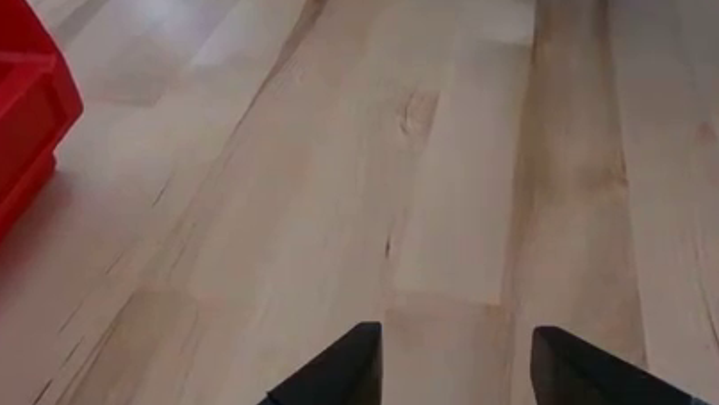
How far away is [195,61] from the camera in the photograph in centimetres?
33.0

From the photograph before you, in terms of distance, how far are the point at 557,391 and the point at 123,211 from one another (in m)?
0.207

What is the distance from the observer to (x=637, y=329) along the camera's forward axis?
19.6cm

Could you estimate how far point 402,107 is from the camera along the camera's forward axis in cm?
29.5

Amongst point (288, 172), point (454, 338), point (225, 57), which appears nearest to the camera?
point (454, 338)

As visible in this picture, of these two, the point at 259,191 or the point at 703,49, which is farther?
the point at 703,49

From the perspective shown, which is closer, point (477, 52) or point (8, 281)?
point (8, 281)

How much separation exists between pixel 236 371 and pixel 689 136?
0.777ft

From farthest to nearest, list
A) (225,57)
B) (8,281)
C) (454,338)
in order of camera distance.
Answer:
(225,57)
(8,281)
(454,338)

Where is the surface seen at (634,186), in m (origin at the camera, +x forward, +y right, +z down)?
(0.249, 0.122, -0.007)

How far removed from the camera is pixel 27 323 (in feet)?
0.684

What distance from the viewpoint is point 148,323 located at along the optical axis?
207 mm

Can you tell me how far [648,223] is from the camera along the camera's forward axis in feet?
0.764

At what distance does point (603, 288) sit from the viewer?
0.689ft

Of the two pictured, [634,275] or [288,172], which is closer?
[634,275]

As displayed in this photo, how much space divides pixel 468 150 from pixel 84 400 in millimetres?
184

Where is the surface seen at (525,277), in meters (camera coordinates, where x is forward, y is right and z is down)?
(0.215, 0.063, 0.029)

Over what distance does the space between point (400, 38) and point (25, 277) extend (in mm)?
229

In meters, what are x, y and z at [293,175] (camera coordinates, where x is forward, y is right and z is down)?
(0.260, -0.029, -0.011)

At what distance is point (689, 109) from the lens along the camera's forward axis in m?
0.290

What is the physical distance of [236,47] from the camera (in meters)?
0.341

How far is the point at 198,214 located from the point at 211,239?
16 mm

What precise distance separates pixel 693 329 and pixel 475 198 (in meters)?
0.098
